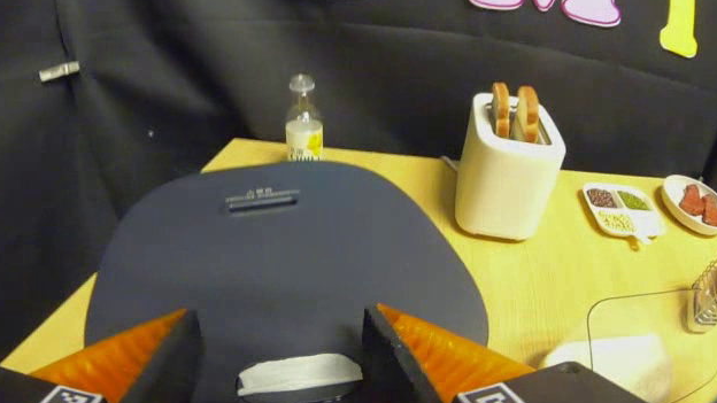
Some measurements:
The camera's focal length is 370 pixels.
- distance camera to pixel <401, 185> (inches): 24.4
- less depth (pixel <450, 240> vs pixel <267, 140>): pixel <450, 240>
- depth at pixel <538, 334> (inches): 14.5
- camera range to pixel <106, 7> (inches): 22.0
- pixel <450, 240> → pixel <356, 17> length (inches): 18.5
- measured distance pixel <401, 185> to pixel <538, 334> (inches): 14.1
